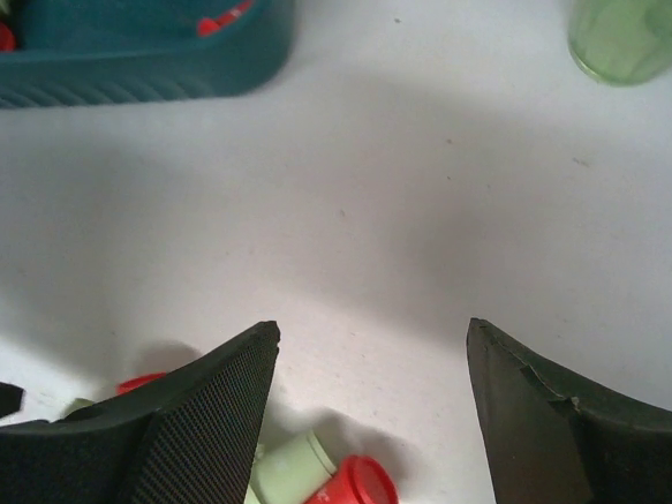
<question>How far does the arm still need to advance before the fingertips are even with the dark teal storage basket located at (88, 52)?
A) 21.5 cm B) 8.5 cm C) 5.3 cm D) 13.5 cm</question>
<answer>D) 13.5 cm</answer>
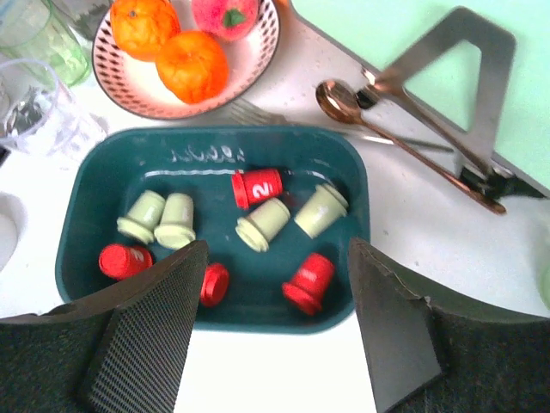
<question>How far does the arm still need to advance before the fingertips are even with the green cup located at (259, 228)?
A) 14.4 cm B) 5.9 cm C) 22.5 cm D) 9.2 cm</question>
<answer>D) 9.2 cm</answer>
